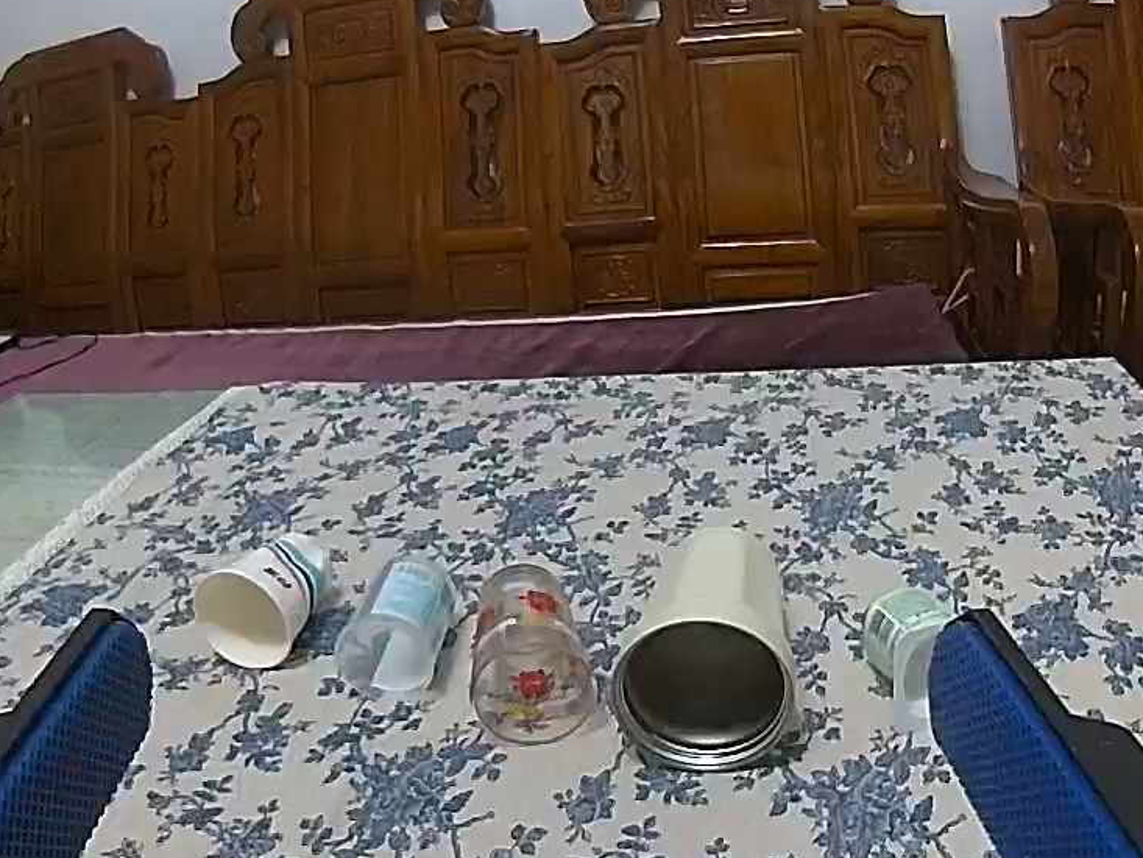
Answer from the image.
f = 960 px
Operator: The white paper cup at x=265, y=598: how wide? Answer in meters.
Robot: 0.065 meters
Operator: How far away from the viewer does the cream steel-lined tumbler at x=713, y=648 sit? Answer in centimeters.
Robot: 44.4 centimeters
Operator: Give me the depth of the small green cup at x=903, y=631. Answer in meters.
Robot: 0.462 meters
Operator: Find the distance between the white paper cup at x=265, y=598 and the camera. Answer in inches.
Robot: 22.1 inches
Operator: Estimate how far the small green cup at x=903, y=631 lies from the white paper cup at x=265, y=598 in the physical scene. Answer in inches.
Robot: 14.6 inches
